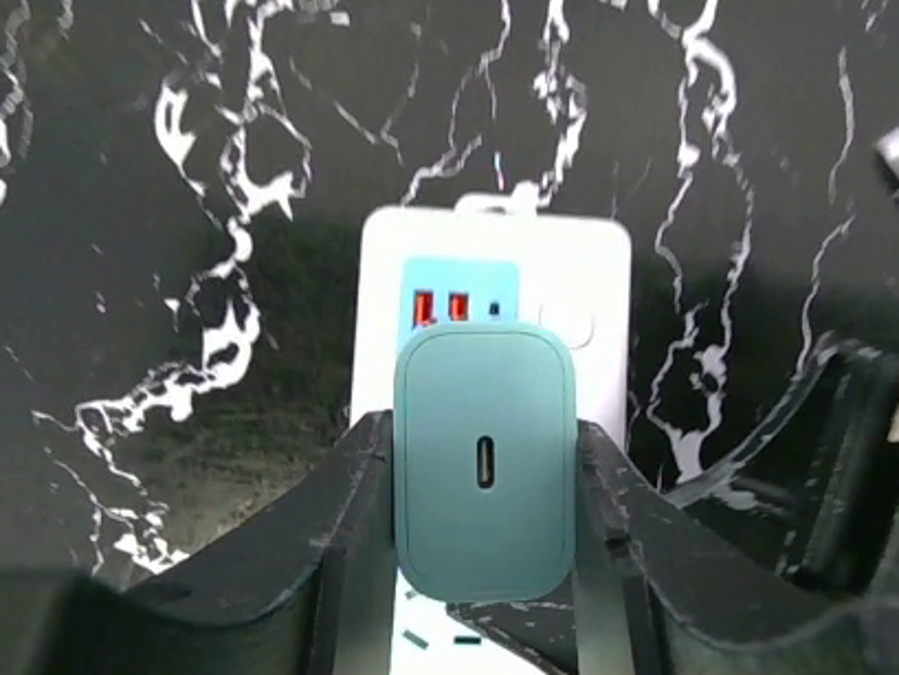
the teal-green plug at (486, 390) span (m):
0.04
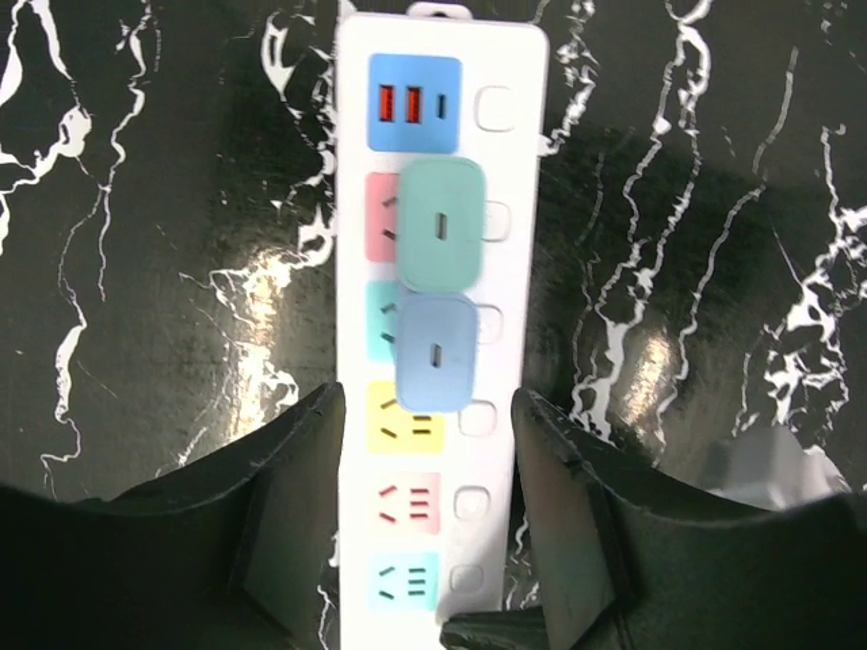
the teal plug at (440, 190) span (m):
0.04
